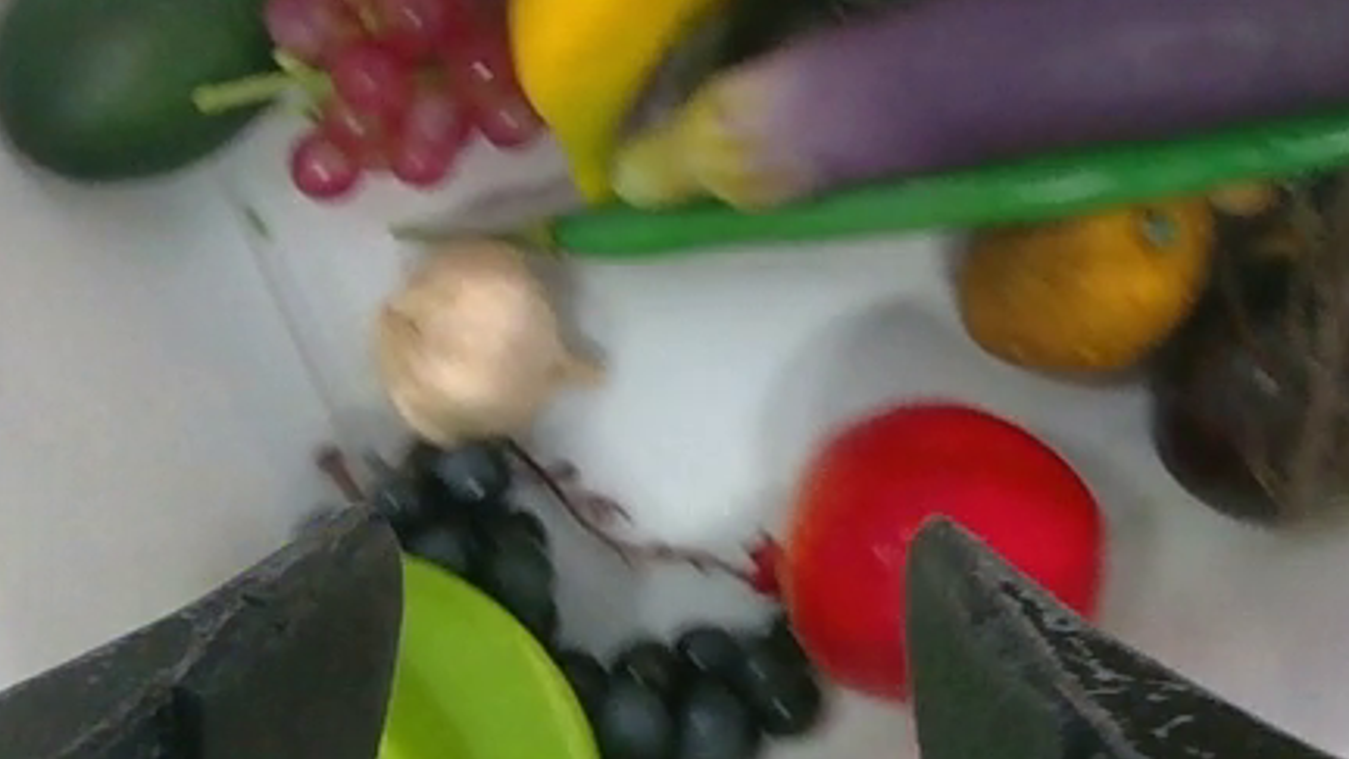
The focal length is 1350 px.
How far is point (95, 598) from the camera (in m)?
0.255
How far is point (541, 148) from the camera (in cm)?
35.0
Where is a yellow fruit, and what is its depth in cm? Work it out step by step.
Pixel: (1078, 288)
Endpoints: (964, 315), (1207, 276)
Size in the image = √((1207 - 964)² + (315 - 276)²) = 246 px
Actual size ≈ 5.6 cm
Distance = focal length · actual size / size in the image = 1350 · 5.6 / 246 = 30.7 cm
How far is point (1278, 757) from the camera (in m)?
0.081
